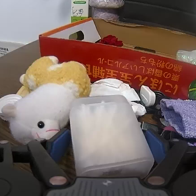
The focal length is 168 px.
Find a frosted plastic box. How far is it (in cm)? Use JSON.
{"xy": [108, 132], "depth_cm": 12.9}
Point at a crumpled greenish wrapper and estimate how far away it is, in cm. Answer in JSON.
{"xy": [189, 57], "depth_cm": 29.4}
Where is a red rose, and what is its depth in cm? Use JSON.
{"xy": [111, 40], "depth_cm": 39.5}
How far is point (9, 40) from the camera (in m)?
0.968
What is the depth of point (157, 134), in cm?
12.1
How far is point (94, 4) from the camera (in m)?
0.538
